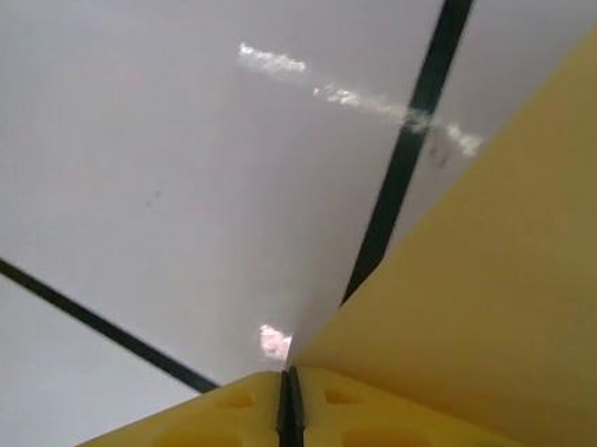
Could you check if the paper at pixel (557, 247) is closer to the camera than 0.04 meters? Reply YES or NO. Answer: NO.
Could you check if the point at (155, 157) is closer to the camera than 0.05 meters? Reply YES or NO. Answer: NO.
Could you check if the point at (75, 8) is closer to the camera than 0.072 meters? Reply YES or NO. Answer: NO.
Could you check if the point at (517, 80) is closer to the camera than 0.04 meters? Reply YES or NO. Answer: NO.
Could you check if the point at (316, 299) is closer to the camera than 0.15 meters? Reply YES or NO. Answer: YES.
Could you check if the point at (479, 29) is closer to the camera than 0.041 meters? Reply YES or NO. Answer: NO.
